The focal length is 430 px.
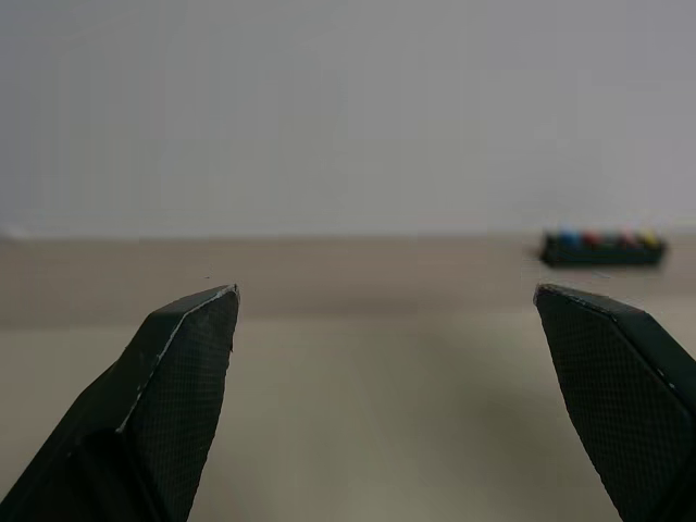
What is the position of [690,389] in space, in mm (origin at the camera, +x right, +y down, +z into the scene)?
(48, 18, 59)

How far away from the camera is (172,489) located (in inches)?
2.55

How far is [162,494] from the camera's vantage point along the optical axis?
6.2cm

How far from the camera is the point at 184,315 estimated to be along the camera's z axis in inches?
2.86

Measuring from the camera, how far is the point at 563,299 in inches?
3.53

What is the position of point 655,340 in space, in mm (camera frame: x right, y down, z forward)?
(49, 13, 68)

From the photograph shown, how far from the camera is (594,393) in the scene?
0.077 meters

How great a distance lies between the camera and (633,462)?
6.7cm

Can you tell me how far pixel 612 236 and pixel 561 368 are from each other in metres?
0.625

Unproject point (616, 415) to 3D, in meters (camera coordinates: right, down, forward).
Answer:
(0.045, 0.026, 0.071)

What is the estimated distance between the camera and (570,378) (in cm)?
8.7

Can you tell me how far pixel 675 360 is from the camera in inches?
2.51

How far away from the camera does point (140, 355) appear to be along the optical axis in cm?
6.4
